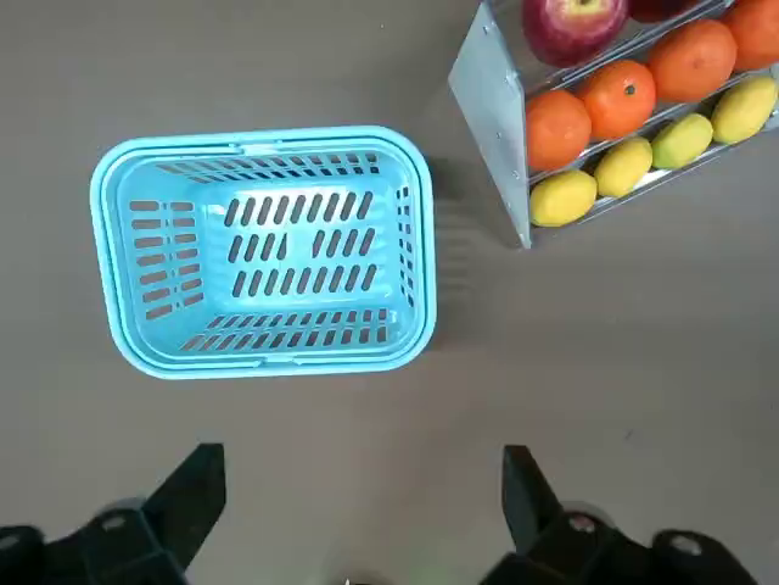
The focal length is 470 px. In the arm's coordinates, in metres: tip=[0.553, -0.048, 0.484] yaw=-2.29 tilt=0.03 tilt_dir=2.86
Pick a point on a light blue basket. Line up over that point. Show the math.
Light blue basket: pixel (262, 137)
Where the gripper would land: (387, 282)
Gap right in the picture ≈ -0.112 m
Gap up in the picture ≈ 0.155 m
Picture right, in the arm's axes = (cos(yaw), sin(yaw)) = (cos(-2.29), sin(-2.29)) = (-0.659, -0.752)
Picture up, in the arm's axes = (-sin(yaw), cos(yaw)) = (0.752, -0.659)
Move = gap right * picture right + gap up * picture up = -0.112 * (-0.659, -0.752) + 0.155 * (0.752, -0.659) = (0.190, -0.018) m
Target = tip + move = (0.553, -0.048) + (0.190, -0.018) = (0.743, -0.066) m
Distance to move = sqrt(0.190^2 + (-0.018)^2) = 0.191 m
Lined up before the move (within 0.02 m)? 0.191 >= 0.02, so no
